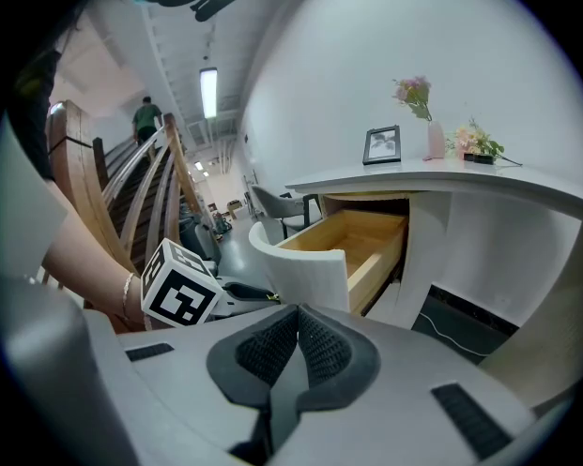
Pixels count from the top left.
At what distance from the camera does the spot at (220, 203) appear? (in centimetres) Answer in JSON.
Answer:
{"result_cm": 468}
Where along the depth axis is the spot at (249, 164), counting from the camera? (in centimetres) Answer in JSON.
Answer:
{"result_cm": 324}
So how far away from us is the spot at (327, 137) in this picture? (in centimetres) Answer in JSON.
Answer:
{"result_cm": 93}
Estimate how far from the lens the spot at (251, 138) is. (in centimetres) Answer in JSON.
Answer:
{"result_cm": 241}
